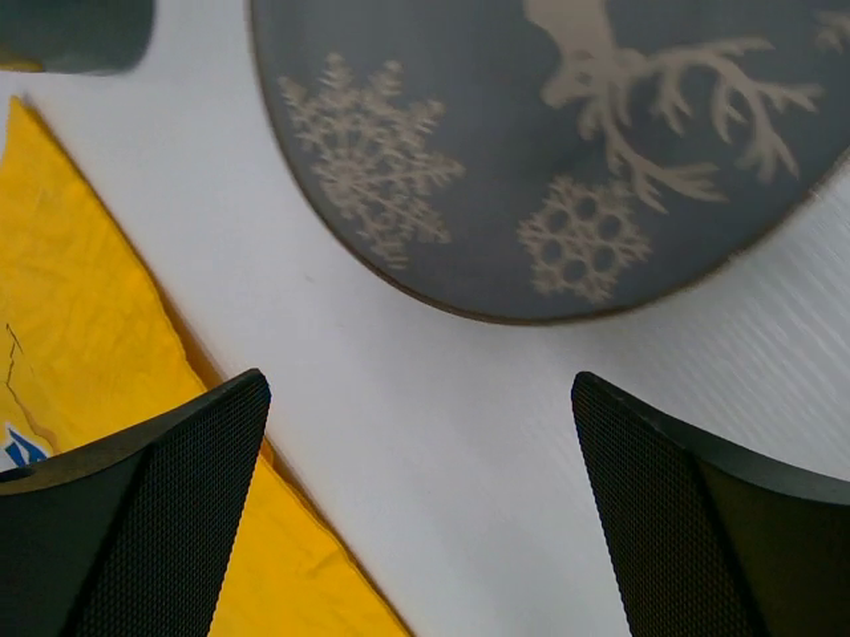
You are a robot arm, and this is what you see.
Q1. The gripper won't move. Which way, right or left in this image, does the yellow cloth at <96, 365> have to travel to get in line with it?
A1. Right.

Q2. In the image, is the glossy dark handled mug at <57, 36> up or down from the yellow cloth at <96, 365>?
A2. Up.

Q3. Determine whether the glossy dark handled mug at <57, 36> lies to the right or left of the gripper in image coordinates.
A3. Left.

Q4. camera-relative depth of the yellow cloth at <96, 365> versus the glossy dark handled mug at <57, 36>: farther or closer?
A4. Farther.

